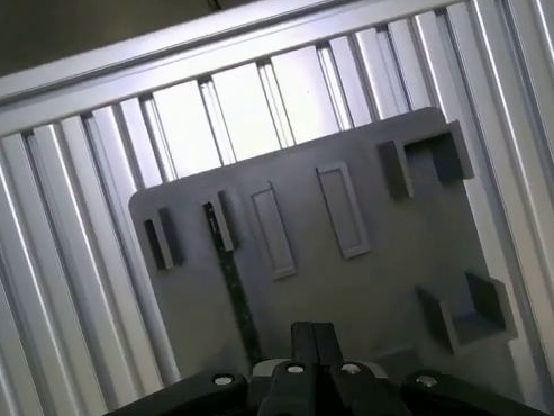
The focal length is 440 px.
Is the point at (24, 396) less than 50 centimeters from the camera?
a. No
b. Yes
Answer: b. Yes
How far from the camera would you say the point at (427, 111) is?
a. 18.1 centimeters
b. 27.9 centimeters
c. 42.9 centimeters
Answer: b. 27.9 centimeters
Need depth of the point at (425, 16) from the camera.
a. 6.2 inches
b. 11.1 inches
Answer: b. 11.1 inches
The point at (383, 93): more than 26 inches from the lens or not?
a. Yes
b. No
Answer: b. No
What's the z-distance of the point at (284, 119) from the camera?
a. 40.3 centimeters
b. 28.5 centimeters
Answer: b. 28.5 centimeters
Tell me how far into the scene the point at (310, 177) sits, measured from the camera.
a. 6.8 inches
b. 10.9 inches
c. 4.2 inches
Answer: b. 10.9 inches
